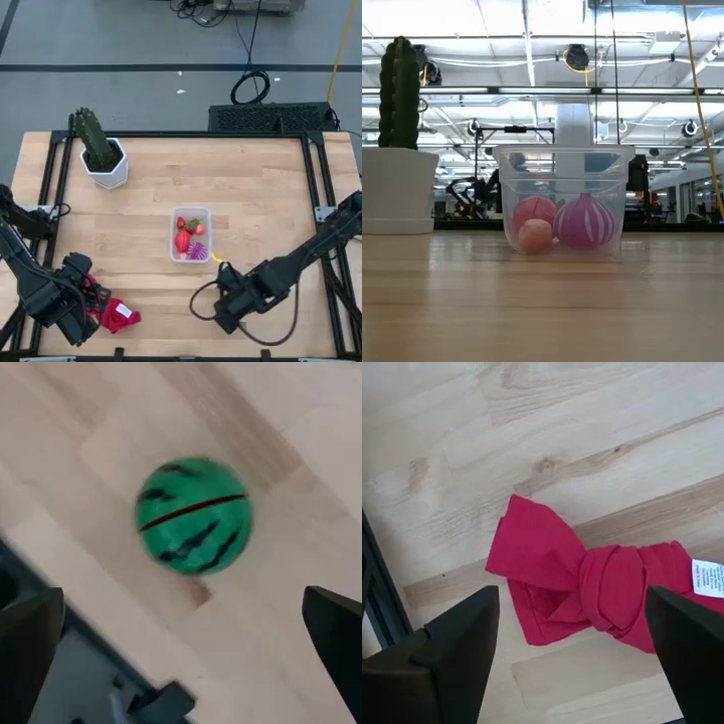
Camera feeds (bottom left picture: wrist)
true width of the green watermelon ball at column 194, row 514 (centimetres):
6
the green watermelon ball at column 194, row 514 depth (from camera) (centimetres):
14
